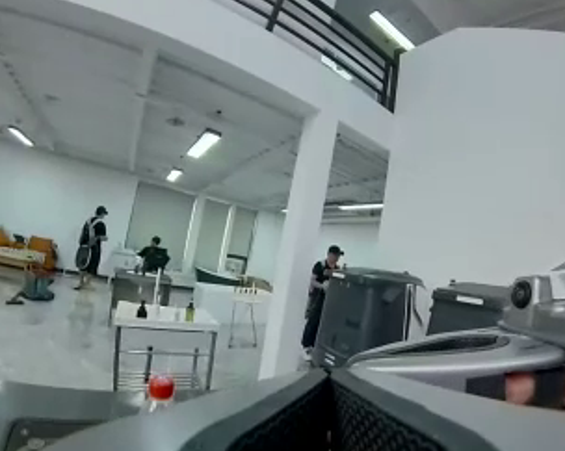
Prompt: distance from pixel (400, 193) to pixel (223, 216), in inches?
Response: 152.9 inches

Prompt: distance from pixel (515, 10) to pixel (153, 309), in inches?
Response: 246.6 inches

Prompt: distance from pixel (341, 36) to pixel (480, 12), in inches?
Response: 131.3 inches

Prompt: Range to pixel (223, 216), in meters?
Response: 5.629 meters

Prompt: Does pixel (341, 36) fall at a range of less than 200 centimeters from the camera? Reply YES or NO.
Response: NO

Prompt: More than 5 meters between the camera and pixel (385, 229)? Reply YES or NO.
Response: NO

